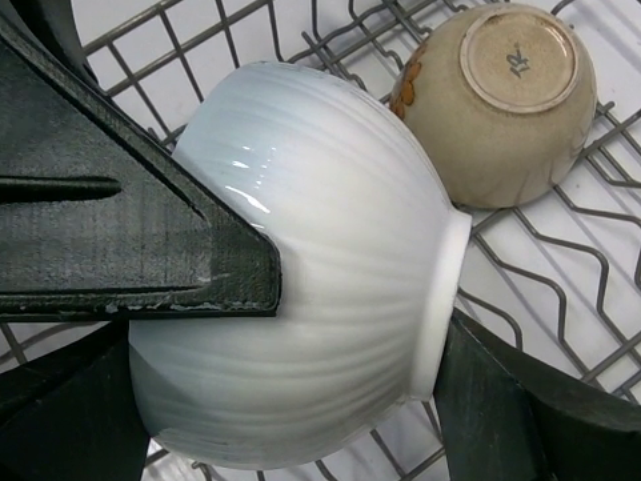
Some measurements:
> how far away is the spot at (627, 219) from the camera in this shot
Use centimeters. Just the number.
28.1
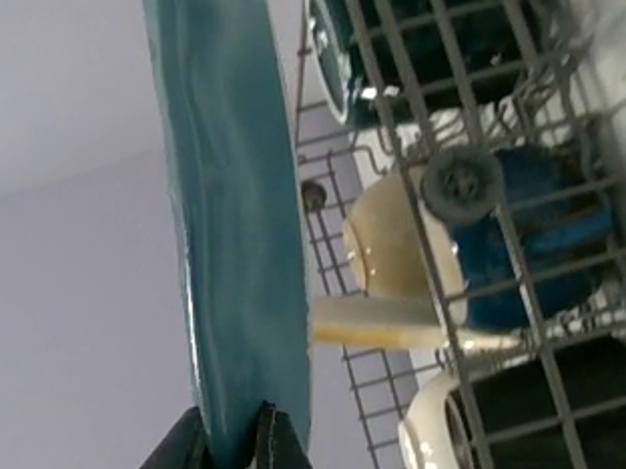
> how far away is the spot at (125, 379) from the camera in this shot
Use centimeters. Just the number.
97.6
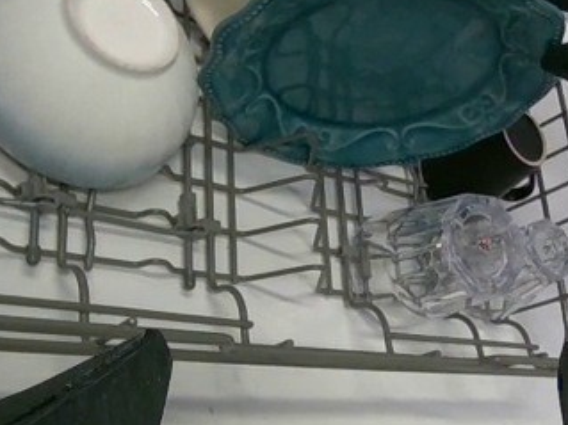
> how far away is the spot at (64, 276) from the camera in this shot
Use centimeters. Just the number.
36.9
